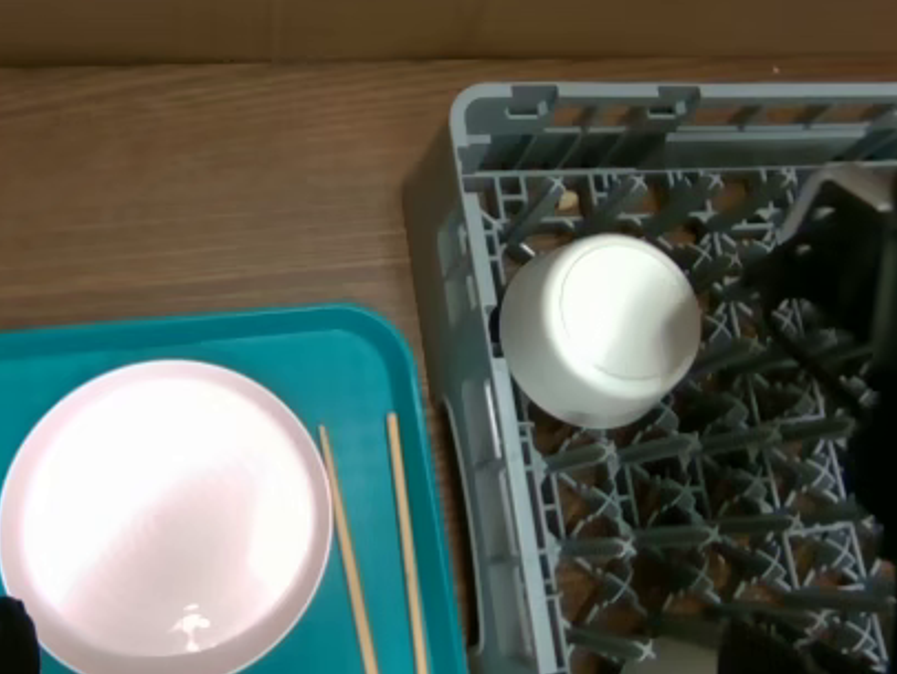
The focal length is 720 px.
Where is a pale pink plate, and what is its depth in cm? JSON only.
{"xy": [164, 524], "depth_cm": 42.6}
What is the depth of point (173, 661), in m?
0.408
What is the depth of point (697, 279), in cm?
50.6
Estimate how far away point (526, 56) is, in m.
0.545
